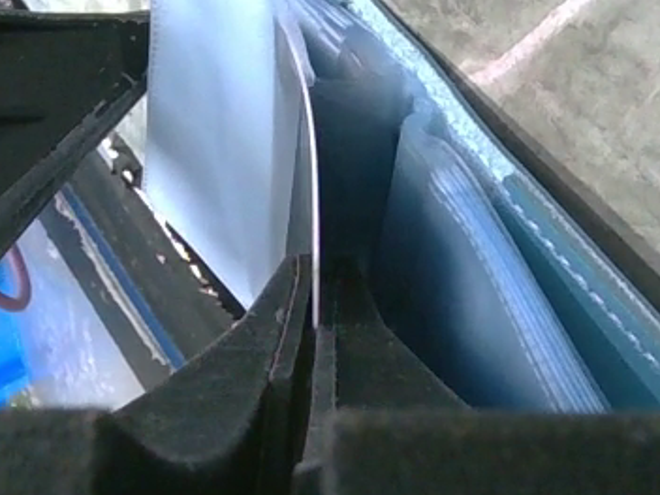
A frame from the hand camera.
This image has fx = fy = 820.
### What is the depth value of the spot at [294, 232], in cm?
approximately 15 centimeters

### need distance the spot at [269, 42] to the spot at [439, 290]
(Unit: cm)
approximately 5 centimeters

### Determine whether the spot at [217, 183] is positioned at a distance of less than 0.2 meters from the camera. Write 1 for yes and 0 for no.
1

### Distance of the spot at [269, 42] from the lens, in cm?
approximately 13 centimeters

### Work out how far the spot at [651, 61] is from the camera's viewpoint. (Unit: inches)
approximately 3 inches

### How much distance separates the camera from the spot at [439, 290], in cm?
approximately 12 centimeters

